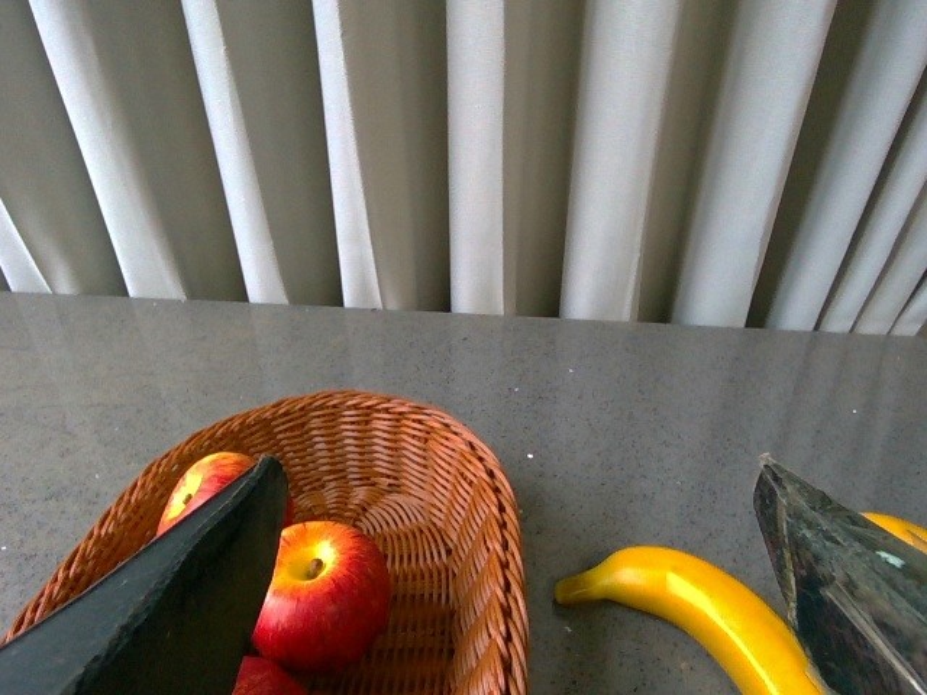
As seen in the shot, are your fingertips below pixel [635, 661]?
No.
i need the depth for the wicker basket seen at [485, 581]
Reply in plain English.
The photo places the wicker basket seen at [485, 581] at a depth of 30.5 cm.
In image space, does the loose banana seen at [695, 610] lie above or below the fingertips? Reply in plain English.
In the photo, the loose banana seen at [695, 610] is below the fingertips.
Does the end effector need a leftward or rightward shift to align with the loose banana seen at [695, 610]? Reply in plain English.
In the photo, the loose banana seen at [695, 610] is found to the right of the gripper.
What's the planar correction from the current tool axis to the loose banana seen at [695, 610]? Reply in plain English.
To center the loose banana seen at [695, 610] on the tool axis, the gripper moves 12.0 cm right and 21.0 cm down.
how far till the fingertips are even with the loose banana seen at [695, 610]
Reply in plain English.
The approach-axis offset between the TCP and the loose banana seen at [695, 610] is 12.6 cm.
